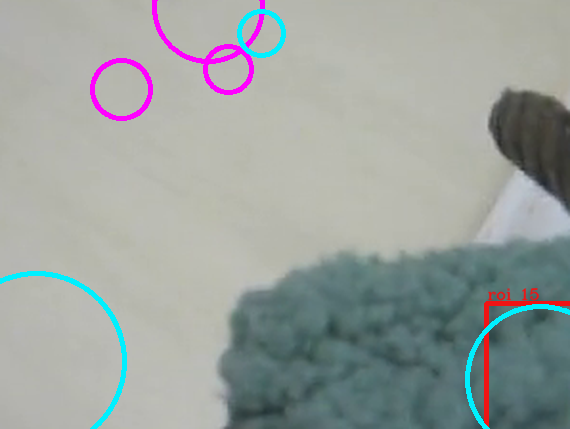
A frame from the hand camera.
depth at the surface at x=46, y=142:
345 mm.
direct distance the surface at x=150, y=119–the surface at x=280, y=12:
64 mm.
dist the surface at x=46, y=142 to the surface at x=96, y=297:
69 mm.
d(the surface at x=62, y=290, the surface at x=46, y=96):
82 mm.
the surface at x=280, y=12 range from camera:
358 mm.
